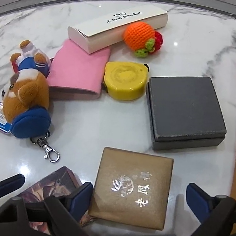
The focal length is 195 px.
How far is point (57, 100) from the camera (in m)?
0.224
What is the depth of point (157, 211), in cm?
13.3
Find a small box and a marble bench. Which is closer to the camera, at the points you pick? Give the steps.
Small box: at (132, 191), depth ~ 13.8 cm
Marble bench: at (98, 131), depth ~ 20.8 cm
Comparison: 13.8 < 20.8
Answer: small box
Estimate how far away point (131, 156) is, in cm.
15.1
